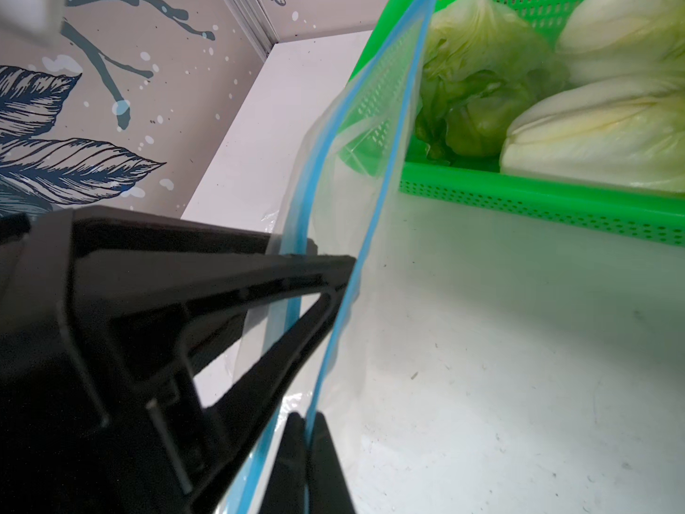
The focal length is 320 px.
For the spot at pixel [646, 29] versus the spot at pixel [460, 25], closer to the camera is the spot at pixel [646, 29].
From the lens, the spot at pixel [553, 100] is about 26 cm away.
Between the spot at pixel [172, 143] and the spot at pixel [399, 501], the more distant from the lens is the spot at pixel [172, 143].
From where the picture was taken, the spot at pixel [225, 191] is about 49 cm away.
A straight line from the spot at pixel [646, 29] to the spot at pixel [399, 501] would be 38 cm long.
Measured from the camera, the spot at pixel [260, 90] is 56 cm away.
